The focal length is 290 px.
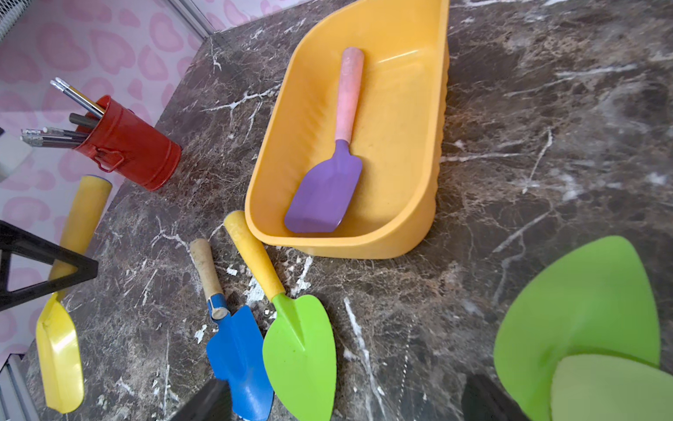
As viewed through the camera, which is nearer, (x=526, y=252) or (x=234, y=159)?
(x=526, y=252)

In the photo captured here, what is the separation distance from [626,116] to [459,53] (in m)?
0.15

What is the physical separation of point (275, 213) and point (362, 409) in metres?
0.17

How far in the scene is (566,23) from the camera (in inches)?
10.05

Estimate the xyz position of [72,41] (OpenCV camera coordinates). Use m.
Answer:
(-0.489, -0.290, 0.568)

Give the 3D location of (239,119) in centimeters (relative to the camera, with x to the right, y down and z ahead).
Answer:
(-15.2, -13.1, 47.1)

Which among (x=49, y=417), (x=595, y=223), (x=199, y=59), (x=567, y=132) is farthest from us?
(x=199, y=59)

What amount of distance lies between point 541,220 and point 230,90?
50.6 centimetres

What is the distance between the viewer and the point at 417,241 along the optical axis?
221 millimetres

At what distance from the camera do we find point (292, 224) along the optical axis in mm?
278

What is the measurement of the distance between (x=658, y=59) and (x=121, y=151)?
0.60 metres

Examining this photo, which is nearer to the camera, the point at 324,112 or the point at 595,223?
the point at 595,223

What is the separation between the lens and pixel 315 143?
1.070 feet

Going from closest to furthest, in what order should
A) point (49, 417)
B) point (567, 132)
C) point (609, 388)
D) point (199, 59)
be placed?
1. point (609, 388)
2. point (567, 132)
3. point (49, 417)
4. point (199, 59)

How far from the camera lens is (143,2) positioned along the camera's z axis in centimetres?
64.6

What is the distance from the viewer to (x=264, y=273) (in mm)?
278

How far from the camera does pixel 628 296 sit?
152 mm

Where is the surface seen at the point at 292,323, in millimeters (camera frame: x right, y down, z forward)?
(-39, 95, 257)

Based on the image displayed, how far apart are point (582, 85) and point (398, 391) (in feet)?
0.83

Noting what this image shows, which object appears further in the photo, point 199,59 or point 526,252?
point 199,59

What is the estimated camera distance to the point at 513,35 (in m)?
0.28

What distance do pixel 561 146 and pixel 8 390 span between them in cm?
82.7

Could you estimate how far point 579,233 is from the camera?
7.32 inches
